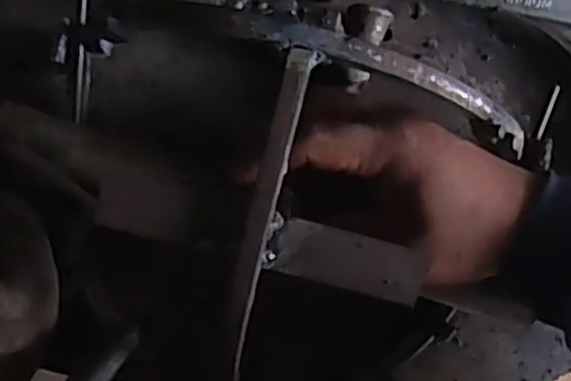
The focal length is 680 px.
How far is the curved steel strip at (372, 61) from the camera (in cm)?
29.3
